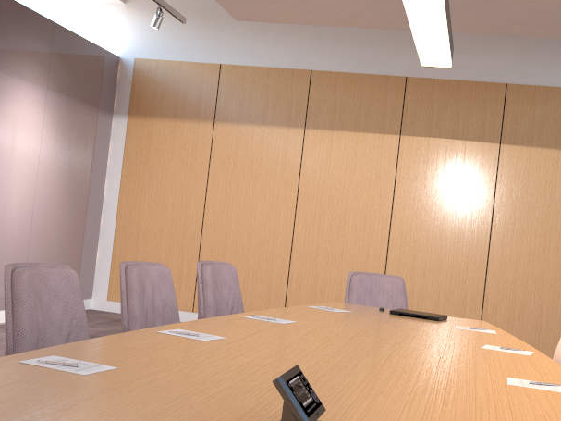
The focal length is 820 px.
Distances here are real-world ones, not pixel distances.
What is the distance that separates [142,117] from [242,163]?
1358 millimetres

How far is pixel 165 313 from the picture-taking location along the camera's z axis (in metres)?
4.47

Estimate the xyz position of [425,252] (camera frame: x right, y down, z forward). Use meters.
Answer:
(1.59, 0.46, 8.96)

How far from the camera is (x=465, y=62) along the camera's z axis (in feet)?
29.4

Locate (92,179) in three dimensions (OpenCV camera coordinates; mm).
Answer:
(-2173, -353, 9555)

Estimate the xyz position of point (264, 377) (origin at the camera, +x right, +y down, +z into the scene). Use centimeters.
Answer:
(-5, 52, 254)

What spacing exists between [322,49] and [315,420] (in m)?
7.83

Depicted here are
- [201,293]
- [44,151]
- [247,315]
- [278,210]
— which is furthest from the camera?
[278,210]

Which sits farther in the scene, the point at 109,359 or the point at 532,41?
the point at 532,41

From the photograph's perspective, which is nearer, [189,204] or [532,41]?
[532,41]

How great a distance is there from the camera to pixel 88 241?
9595 millimetres

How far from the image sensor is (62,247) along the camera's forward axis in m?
9.02

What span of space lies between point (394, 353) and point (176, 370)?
1.19m

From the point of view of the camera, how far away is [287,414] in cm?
185

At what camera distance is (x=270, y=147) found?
371 inches

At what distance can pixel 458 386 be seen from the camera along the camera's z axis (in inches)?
109

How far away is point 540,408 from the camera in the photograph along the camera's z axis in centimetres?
252

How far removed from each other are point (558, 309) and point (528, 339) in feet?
1.47

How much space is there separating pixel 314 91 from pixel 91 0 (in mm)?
2891

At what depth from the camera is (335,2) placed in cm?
670

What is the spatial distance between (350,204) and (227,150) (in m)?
1.57

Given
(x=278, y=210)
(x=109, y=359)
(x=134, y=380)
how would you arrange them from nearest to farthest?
(x=134, y=380)
(x=109, y=359)
(x=278, y=210)
